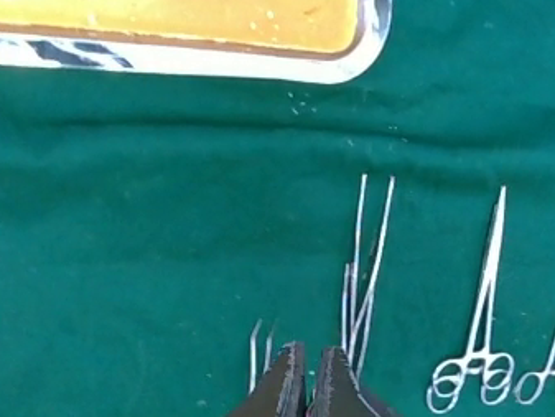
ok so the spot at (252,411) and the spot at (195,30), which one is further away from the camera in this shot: the spot at (195,30)
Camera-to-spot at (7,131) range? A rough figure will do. 33 cm
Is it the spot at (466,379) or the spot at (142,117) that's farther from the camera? the spot at (466,379)
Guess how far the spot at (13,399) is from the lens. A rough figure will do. 36 cm
